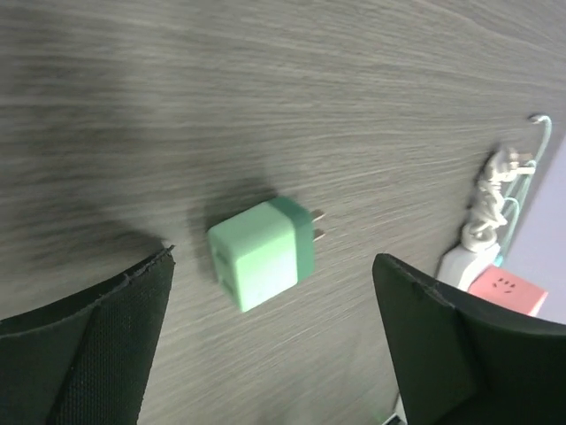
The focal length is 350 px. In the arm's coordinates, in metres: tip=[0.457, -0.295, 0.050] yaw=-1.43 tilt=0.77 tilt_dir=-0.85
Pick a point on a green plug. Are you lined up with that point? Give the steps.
Green plug: pixel (262, 248)
Spot straight below the gripper: (269, 252)
Gap right in the picture: about -0.004 m
Gap up in the picture: about 0.003 m
Picture right, in the arm's axes = (cos(yaw), sin(yaw)) = (cos(-1.43), sin(-1.43)) = (0.140, -0.990)
Picture up, in the arm's axes = (-sin(yaw), cos(yaw)) = (0.990, 0.140)
Move = gap right * picture right + gap up * picture up = -0.004 * (0.140, -0.990) + 0.003 * (0.990, 0.140) = (0.002, 0.004) m
Goal = tip + move = (0.457, -0.295) + (0.002, 0.004) = (0.459, -0.291) m
Length of the move = sqrt(0.002^2 + 0.004^2) = 0.004 m
Lined up (within 0.02 m)? 0.004 < 0.02, so yes
